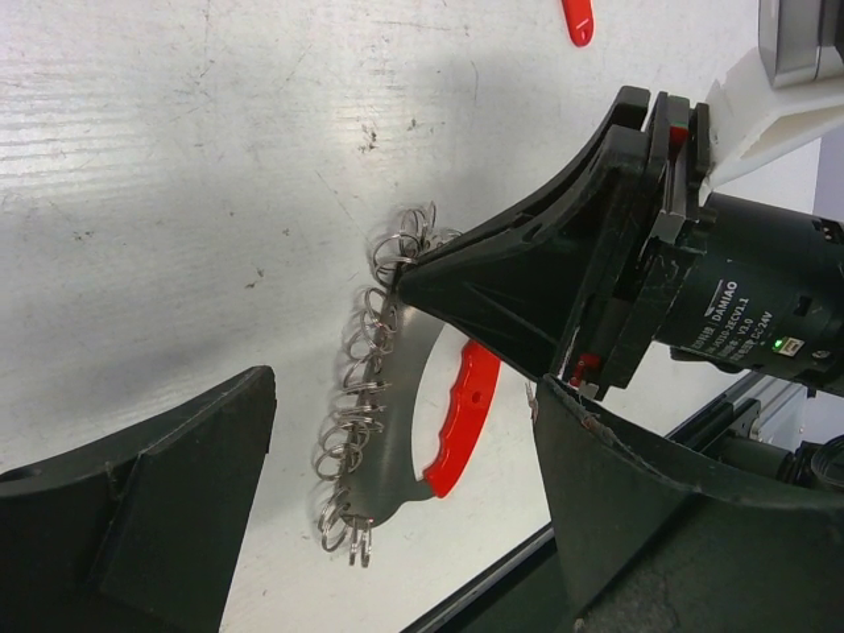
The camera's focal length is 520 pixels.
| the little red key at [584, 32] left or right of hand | right |
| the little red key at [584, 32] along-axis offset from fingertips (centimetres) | 24.6 |
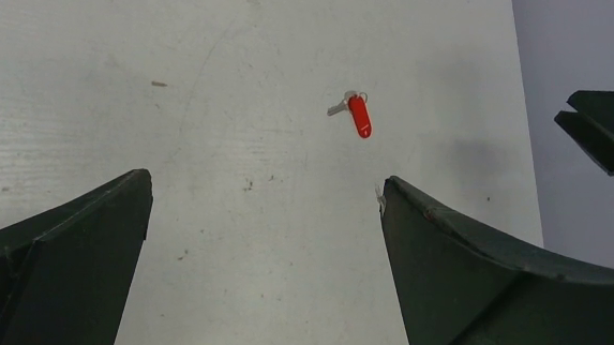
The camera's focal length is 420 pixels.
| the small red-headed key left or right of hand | right |
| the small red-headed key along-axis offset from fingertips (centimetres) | 23.4 |
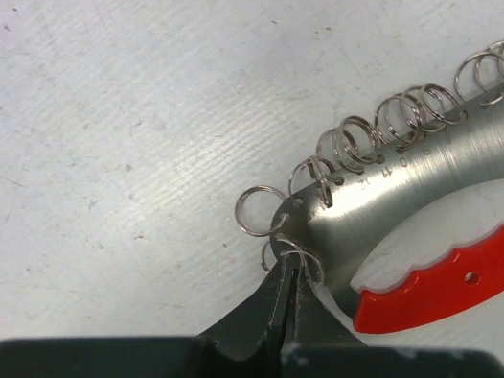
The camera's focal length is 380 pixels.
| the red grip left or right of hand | right |
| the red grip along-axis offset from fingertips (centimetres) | 1.7 |
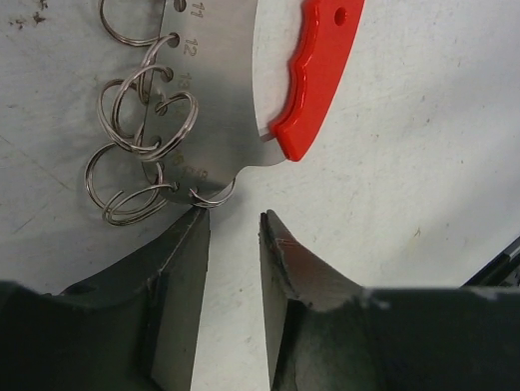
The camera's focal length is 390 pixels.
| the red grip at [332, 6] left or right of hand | right |
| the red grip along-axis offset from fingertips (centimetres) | 6.2 |
